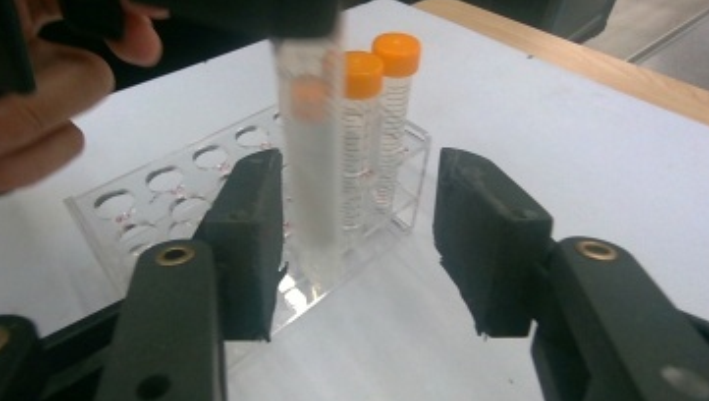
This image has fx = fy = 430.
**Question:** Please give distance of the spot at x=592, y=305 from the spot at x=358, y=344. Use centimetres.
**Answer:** about 16 cm

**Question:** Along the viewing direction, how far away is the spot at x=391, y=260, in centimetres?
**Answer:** about 25 cm

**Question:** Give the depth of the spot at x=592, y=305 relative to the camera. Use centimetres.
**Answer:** about 6 cm

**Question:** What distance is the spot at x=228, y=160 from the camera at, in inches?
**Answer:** about 8 in

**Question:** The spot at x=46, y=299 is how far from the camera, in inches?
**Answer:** about 9 in

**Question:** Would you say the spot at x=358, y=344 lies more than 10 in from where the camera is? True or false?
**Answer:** false

